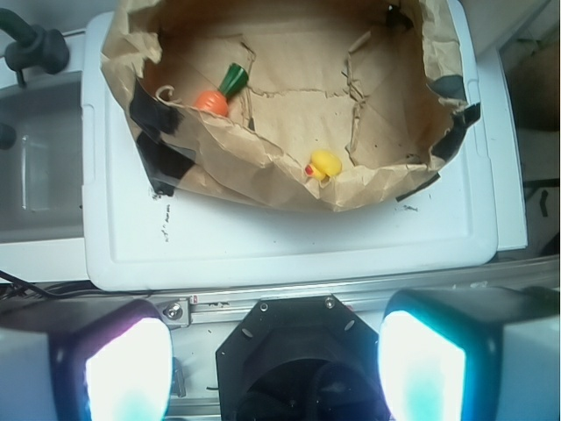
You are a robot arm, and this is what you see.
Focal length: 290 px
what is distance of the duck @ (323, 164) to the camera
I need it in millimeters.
267 mm.

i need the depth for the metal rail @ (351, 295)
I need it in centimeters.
27.0 cm.

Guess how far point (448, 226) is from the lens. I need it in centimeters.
27.4 cm.

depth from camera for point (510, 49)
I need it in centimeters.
26.4 cm.

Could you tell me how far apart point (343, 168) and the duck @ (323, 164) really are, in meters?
0.024 m.

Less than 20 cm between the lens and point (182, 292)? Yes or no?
No.

